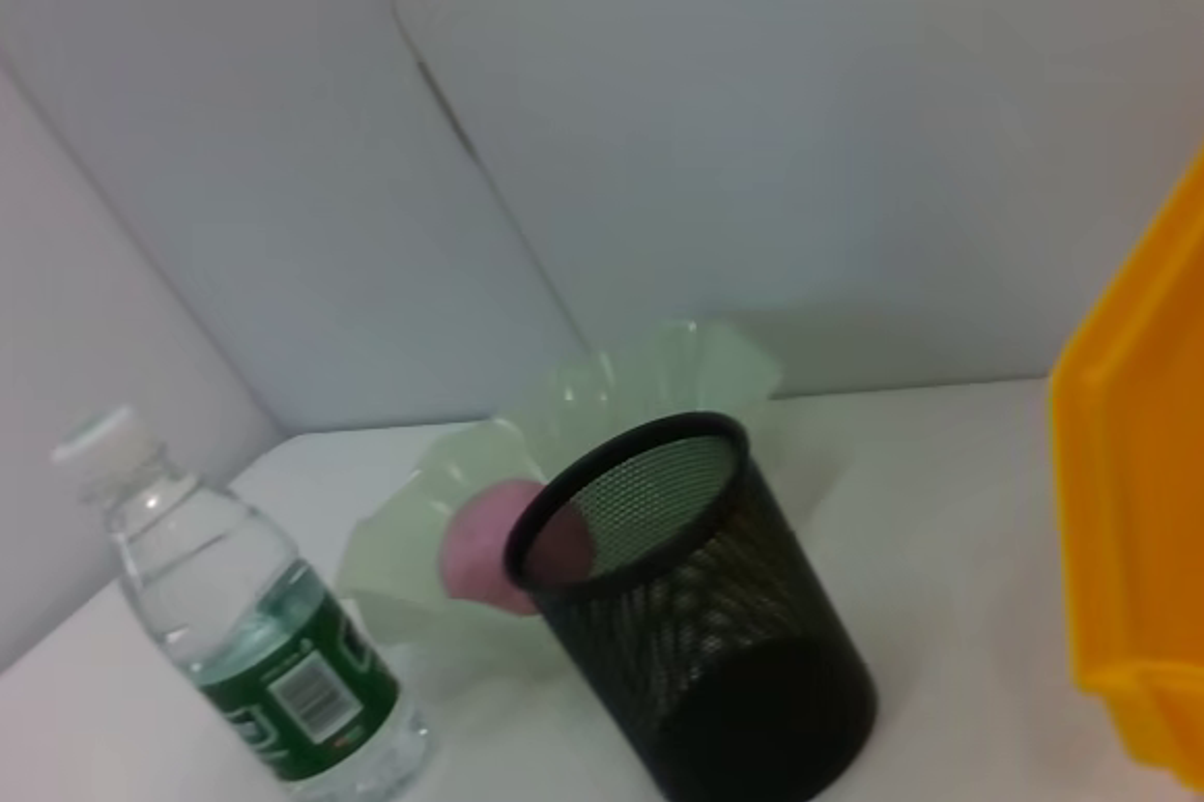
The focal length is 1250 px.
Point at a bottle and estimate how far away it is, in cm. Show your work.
Position in the image: (218, 585)
Opposite edges: (90, 425), (389, 799)
Span in the image = √((389 - 90)² + (799 - 425)²) = 479 px
Actual span ≈ 17.7 cm
Depth = focal length × actual span / span in the image = 1250 × 17.7 / 479 = 46.2 cm
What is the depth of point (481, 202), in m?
0.654
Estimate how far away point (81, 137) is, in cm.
85.7
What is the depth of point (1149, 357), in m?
0.284
